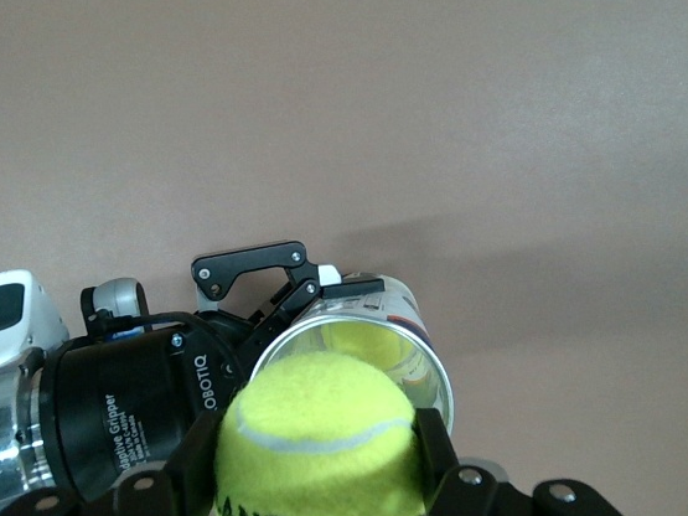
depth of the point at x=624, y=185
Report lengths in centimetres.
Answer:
Approx. 35.5 centimetres.
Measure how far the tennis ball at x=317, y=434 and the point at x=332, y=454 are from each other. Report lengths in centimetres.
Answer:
Approx. 0.6 centimetres.
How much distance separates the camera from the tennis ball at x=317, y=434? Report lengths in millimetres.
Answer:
Approx. 126 millimetres.
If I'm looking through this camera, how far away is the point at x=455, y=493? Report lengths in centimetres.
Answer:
Approx. 10.6 centimetres.
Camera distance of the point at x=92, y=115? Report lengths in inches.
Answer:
Approx. 15.3 inches.
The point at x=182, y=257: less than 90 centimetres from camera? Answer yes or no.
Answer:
Yes.
